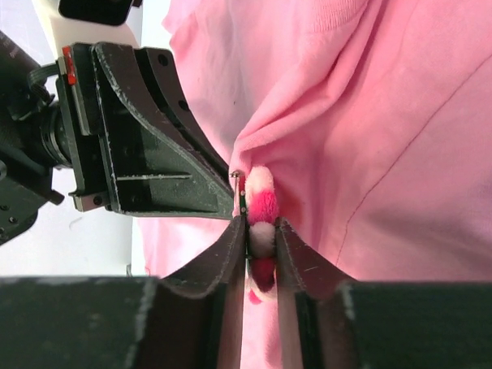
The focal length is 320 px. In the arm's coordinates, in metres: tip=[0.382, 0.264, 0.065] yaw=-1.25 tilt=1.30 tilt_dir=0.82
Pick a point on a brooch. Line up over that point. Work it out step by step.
Brooch: pixel (261, 205)
Spot straight below the gripper: (326, 222)
Offset right in the picture ≈ 0.014 m, ignoring height (the point only appears left of the landing spot because of the viewpoint)
Offset up in the picture ≈ 0.007 m
Picture right, in the arm's axes = (cos(yaw), sin(yaw)) = (cos(-1.25), sin(-1.25)) = (0.315, -0.949)
Picture up, in the arm's axes = (-sin(yaw), cos(yaw)) = (0.949, 0.315)
Move = offset right × picture right + offset up × picture up = 0.014 × (0.315, -0.949) + 0.007 × (0.949, 0.315) = (0.011, -0.011) m
New position = tip + move = (0.382, 0.264) + (0.011, -0.011) = (0.393, 0.253) m
Distance to move = √(0.011² + (-0.011)²) = 0.016 m
Already lined up (within 0.02 m)? 0.016 < 0.02, so yes
